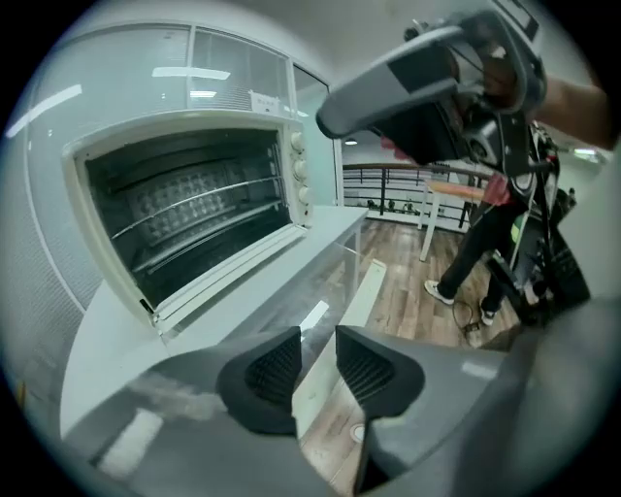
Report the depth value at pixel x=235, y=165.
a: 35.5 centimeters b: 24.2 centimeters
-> a
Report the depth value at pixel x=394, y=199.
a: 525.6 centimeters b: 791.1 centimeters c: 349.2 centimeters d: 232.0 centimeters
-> d
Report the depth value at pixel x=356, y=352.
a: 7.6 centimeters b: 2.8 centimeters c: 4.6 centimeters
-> a
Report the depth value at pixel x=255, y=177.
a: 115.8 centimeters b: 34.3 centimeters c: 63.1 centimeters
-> b
